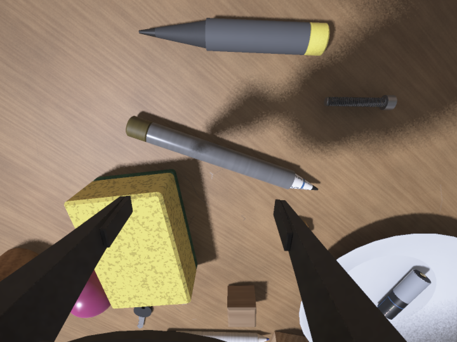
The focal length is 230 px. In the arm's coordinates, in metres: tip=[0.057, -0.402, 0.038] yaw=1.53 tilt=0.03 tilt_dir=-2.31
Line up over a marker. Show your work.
Marker: at (214, 154)
Going straight down, the gripper lands at: (212, 164)
Gap right in the picture ~ 0.002 m
Gap up in the picture ~ 0.008 m
Picture right, in the arm's axes = (cos(yaw), sin(yaw)) = (cos(1.53), sin(1.53)) = (0.041, 0.999)
Picture up, in the arm's axes = (-sin(yaw), cos(yaw)) = (-0.999, 0.041)
Move = gap right * picture right + gap up * picture up = 0.002 * (0.041, 0.999) + 0.008 * (-0.999, 0.041) = (-0.008, 0.002) m
Goal = tip + move = (0.057, -0.402) + (-0.008, 0.002) = (0.049, -0.400) m
Length of the move = sqrt((-0.008)**2 + 0.002**2) = 0.008 m
Lined up before the move (within 0.02 m)? 0.008 < 0.02, so yes
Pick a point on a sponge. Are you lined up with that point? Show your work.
Sponge: at (145, 241)
Going straight down, the gripper lands at: (212, 164)
Gap right in the picture ~ -0.042 m
Gap up in the picture ~ -0.046 m
Picture right, in the arm's axes = (cos(yaw), sin(yaw)) = (cos(1.53), sin(1.53)) = (0.041, 0.999)
Picture up, in the arm's axes = (-sin(yaw), cos(yaw)) = (-0.999, 0.041)
Move = gap right * picture right + gap up * picture up = -0.042 * (0.041, 0.999) + (-0.046) * (-0.999, 0.041) = (0.044, -0.044) m
Goal = tip + move = (0.057, -0.402) + (0.044, -0.044) = (0.101, -0.446) m
Length of the move = sqrt(0.044**2 + (-0.044)**2) = 0.062 m
Lined up (within 0.02 m)? 0.062 >= 0.02, so no
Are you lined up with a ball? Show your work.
Ball: at (91, 299)
Going straight down, the gripper lands at: (212, 164)
Gap right in the picture ~ -0.093 m
Gap up in the picture ~ -0.109 m
Picture right, in the arm's axes = (cos(yaw), sin(yaw)) = (cos(1.53), sin(1.53)) = (0.041, 0.999)
Picture up, in the arm's axes = (-sin(yaw), cos(yaw)) = (-0.999, 0.041)
Move = gap right * picture right + gap up * picture up = -0.093 * (0.041, 0.999) + (-0.109) * (-0.999, 0.041) = (0.105, -0.097) m
Goal = tip + move = (0.057, -0.402) + (0.105, -0.097) = (0.162, -0.499) m
Length of the move = sqrt(0.105**2 + (-0.097)**2) = 0.143 m
Lined up (within 0.02 m)? 0.143 >= 0.02, so no
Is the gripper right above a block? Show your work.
Block: at (241, 306)
Going straight down, the gripper lands at: (212, 164)
Gap right in the picture ~ 0.025 m
Gap up in the picture ~ -0.127 m
Picture right, in the arm's axes = (cos(yaw), sin(yaw)) = (cos(1.53), sin(1.53)) = (0.041, 0.999)
Picture up, in the arm's axes = (-sin(yaw), cos(yaw)) = (-0.999, 0.041)
Move = gap right * picture right + gap up * picture up = 0.025 * (0.041, 0.999) + (-0.127) * (-0.999, 0.041) = (0.128, 0.020) m
Goal = tip + move = (0.057, -0.402) + (0.128, 0.020) = (0.185, -0.382) m
Length of the move = sqrt(0.128**2 + 0.020**2) = 0.130 m
Lined up (within 0.02 m)? 0.130 >= 0.02, so no
